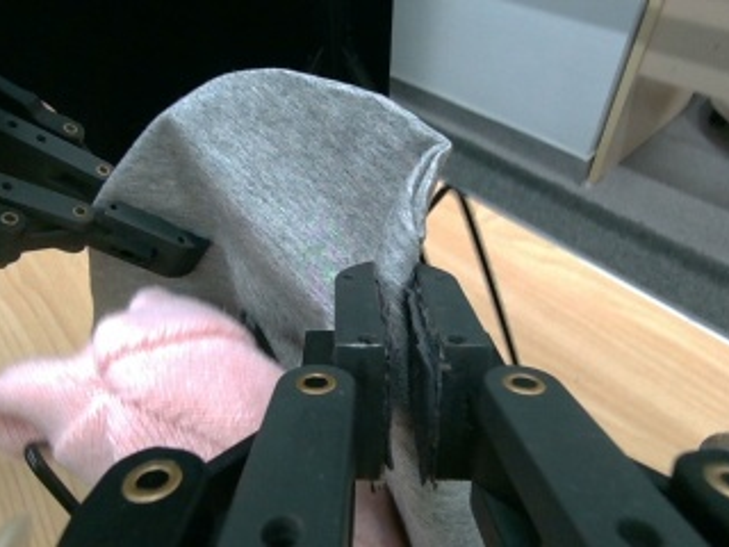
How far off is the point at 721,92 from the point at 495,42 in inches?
22.01

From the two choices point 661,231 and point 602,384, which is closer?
point 602,384

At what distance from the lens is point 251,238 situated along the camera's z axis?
6.55 inches

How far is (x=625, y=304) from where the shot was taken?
369 millimetres

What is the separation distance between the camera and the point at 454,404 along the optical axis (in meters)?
0.078

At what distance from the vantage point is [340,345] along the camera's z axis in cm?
7.8

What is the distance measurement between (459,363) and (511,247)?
0.354m

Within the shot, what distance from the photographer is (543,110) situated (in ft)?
4.528

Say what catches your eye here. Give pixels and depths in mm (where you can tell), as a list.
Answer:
- pink cap (165, 365)
- grey fabric (276, 172): 167 mm

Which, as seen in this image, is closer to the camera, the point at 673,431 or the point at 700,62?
the point at 673,431

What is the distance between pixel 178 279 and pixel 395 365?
141 millimetres

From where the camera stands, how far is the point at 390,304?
0.341 feet

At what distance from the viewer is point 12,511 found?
27.9 cm

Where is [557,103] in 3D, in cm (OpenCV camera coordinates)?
(51.6, -45.6, 134.0)

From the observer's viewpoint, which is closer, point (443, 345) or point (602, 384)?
point (443, 345)

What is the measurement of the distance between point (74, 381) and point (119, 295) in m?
0.122

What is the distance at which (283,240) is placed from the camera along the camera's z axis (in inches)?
6.33

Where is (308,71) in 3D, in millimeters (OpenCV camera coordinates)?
(-168, -604, 1475)
